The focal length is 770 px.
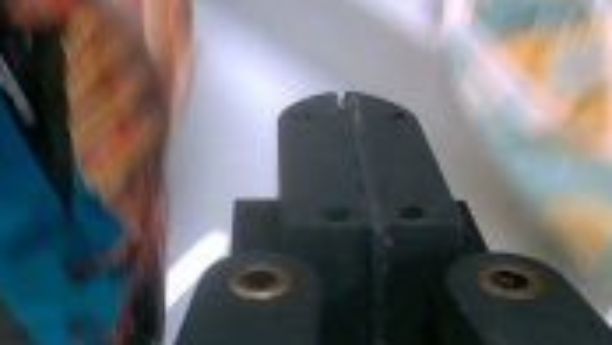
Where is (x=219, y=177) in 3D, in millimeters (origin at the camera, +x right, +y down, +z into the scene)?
(-23, 1, 204)

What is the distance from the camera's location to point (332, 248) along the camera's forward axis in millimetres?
81

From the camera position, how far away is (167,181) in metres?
0.199

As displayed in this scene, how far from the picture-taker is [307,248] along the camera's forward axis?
81 mm

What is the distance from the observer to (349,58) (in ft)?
0.764

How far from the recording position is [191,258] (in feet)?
0.618

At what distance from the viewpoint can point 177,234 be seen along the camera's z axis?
191 mm

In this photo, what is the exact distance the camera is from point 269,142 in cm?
21.6

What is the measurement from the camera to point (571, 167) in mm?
170

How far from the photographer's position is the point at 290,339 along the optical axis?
66 mm
